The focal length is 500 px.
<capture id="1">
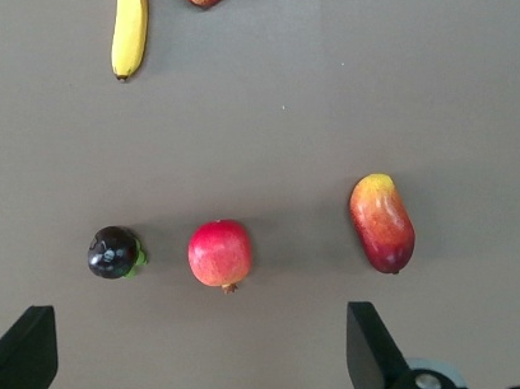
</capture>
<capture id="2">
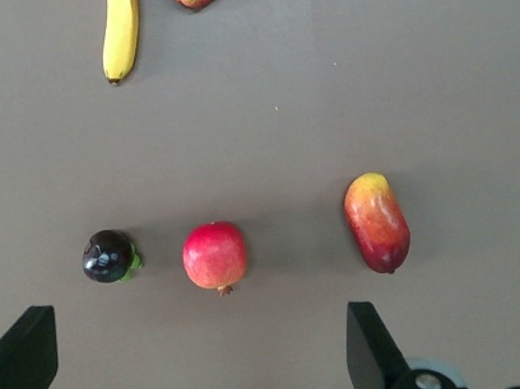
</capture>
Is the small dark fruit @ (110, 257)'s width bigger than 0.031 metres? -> Yes.
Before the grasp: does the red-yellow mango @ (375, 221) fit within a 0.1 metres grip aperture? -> Yes.
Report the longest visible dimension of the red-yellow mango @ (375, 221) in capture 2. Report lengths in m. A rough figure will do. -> About 0.11 metres, I think.
